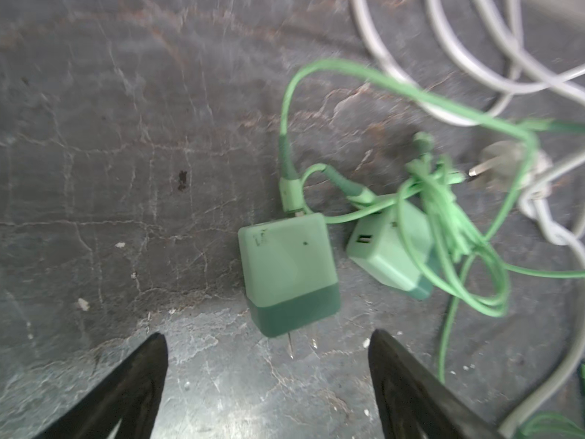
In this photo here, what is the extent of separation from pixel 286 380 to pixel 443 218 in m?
0.115

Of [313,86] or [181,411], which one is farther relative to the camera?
[313,86]

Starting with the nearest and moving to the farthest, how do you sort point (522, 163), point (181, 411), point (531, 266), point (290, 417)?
point (181, 411), point (290, 417), point (522, 163), point (531, 266)

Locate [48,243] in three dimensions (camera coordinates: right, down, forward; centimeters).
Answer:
(-10.1, 0.9, 9.3)

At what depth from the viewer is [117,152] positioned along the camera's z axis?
0.103m

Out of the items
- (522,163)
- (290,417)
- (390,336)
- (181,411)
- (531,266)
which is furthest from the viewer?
(531,266)

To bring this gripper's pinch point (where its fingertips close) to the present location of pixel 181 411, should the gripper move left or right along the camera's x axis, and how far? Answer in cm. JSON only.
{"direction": "left", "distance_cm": 4.3}

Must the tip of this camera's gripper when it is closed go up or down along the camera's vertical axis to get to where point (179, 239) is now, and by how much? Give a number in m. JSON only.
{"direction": "up", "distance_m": 0.038}

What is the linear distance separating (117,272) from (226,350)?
0.063 meters

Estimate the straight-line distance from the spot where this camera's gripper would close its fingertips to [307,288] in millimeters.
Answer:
30

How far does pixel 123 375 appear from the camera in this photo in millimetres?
67

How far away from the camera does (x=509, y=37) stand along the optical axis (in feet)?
0.697

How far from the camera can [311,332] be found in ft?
0.474

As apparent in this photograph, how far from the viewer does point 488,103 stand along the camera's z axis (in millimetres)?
214

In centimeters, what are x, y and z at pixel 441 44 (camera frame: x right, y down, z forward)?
(11.2, -12.5, 19.2)

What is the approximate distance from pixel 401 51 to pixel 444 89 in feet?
0.150

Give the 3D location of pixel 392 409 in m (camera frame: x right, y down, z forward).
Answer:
(0.032, 0.058, 0.087)

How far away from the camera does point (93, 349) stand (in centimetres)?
10.0

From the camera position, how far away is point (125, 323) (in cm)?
10.5

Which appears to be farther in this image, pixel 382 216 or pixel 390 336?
pixel 382 216

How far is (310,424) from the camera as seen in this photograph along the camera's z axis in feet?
0.471

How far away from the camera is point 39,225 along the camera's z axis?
0.092 meters

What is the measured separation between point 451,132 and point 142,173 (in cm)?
21.3

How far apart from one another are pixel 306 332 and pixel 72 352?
110 millimetres

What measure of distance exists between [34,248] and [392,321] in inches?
7.63

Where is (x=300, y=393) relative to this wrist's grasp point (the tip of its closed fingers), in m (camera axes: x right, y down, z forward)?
(0.014, 0.043, 0.046)

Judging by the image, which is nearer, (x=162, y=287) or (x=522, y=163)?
(x=162, y=287)
